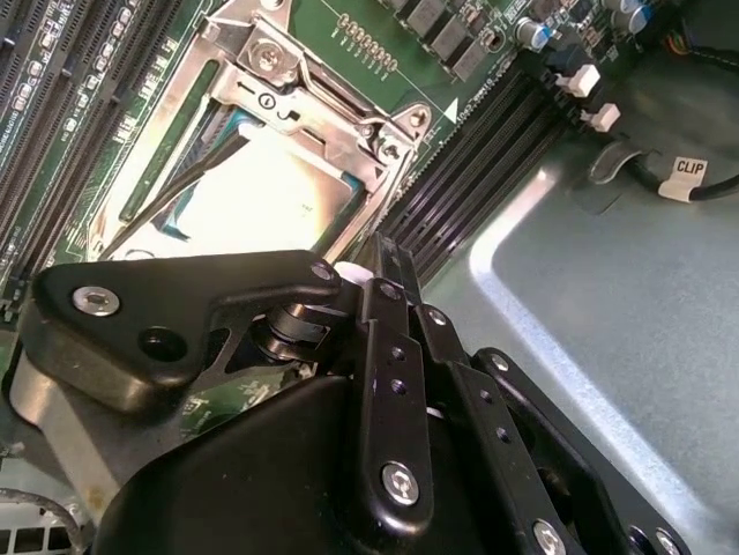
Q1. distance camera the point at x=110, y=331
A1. I'd estimate 0.064 meters.

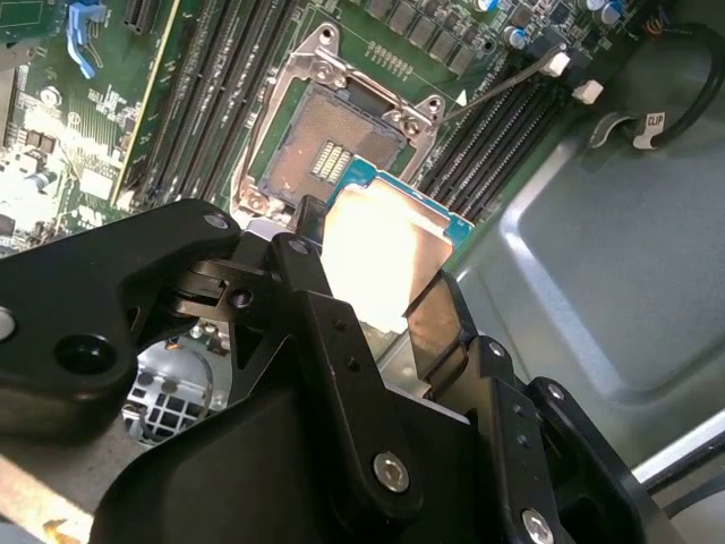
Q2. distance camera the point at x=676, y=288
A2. I'd estimate 0.137 meters.

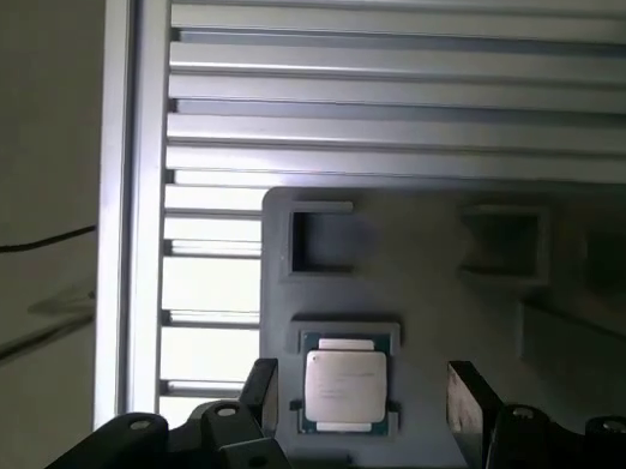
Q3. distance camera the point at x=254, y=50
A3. I'd estimate 0.265 meters.

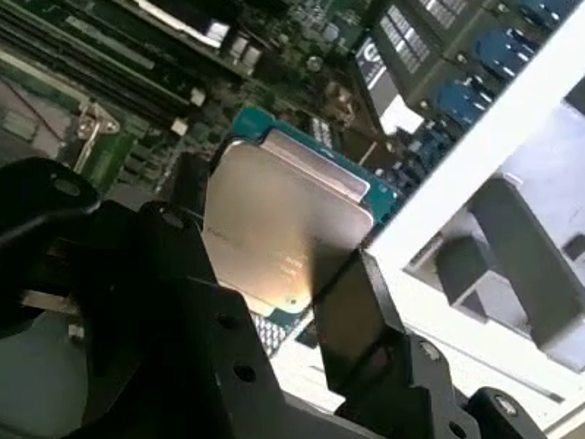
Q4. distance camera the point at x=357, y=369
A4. I'd estimate 0.130 meters.

